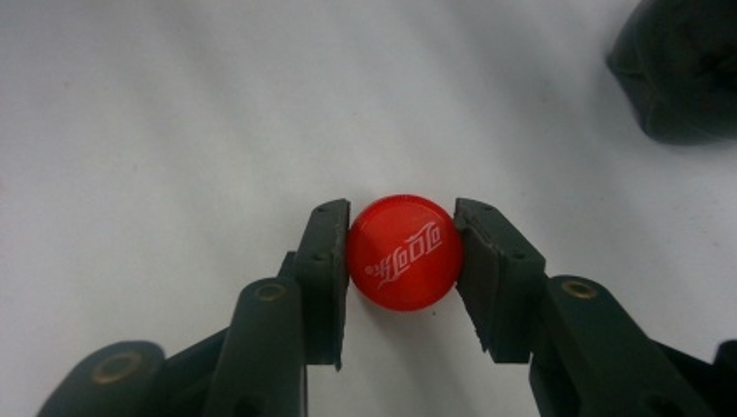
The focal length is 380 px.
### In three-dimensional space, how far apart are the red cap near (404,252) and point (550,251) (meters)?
Approximately 0.053 meters

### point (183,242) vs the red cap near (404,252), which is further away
Point (183,242)

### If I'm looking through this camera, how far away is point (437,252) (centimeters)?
Approximately 9.0 centimeters

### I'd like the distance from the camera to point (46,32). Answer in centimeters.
Approximately 13.8 centimeters

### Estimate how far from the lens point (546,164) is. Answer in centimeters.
Approximately 11.9 centimeters

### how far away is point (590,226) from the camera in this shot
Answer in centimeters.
Approximately 11.5 centimeters

